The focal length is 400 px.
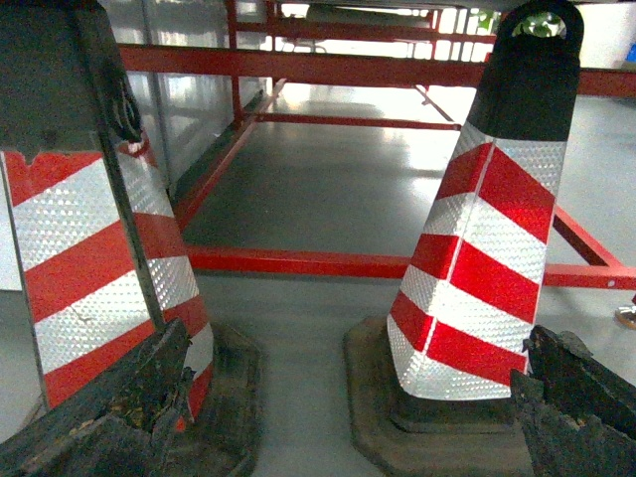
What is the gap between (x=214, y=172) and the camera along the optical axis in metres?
1.286

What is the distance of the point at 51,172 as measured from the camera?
38.4 cm

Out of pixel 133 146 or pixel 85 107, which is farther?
pixel 133 146

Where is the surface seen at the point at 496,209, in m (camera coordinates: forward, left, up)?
(0.511, -0.215, 0.050)

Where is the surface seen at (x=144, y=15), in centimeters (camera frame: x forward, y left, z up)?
(104.3, 47.7, 60.9)

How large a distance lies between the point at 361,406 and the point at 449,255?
327 millimetres

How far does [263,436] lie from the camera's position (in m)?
0.672

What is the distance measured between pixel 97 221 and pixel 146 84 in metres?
0.834

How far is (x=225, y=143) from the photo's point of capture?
5.857ft

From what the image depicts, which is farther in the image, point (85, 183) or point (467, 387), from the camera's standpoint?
point (467, 387)

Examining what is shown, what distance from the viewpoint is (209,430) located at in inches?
23.86

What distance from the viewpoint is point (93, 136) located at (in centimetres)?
37.8

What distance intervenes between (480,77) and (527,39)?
0.304 feet

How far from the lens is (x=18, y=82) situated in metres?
0.353

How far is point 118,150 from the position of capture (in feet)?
1.318

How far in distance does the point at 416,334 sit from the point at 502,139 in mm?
304

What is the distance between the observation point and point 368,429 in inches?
26.13

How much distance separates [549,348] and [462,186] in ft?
1.525

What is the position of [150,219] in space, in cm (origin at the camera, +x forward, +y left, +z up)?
(46.4, 20.5, 3.3)

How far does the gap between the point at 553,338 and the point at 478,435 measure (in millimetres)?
666

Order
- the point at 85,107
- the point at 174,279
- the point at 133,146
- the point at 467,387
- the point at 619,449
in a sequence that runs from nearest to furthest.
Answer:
1. the point at 619,449
2. the point at 85,107
3. the point at 133,146
4. the point at 174,279
5. the point at 467,387

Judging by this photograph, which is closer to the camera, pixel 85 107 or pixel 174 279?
pixel 85 107

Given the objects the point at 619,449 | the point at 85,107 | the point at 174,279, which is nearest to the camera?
the point at 619,449
